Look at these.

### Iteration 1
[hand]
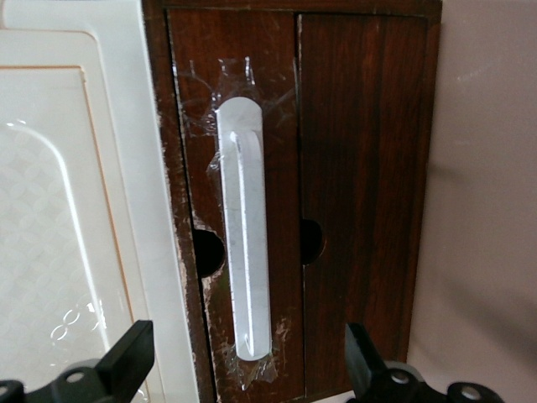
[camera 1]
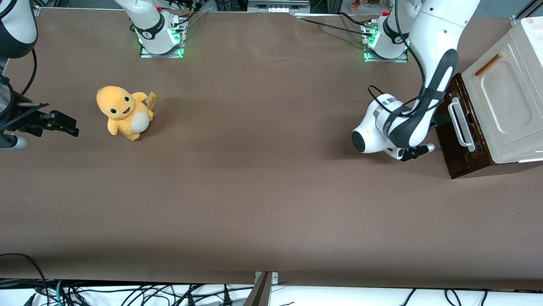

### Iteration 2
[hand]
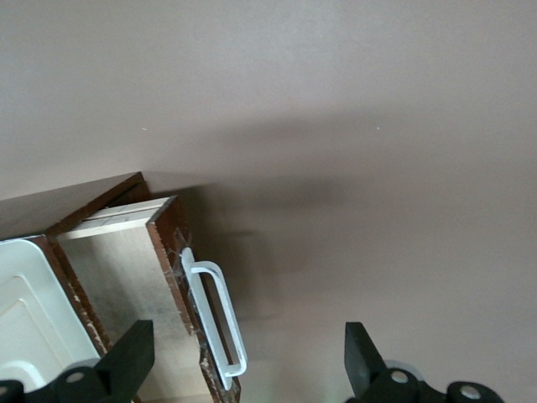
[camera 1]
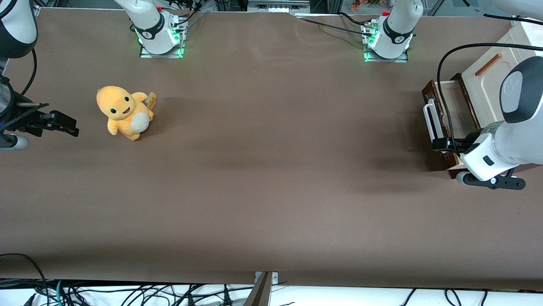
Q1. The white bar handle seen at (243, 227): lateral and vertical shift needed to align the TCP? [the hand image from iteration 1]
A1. Go 0.5 centimetres left and 3.1 centimetres up.

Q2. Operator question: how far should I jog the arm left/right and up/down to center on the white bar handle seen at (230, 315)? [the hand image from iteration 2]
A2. Translate 3.6 centimetres left and 11.7 centimetres down.

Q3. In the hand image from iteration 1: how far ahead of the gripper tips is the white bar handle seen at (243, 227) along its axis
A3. About 5.1 centimetres along the axis.

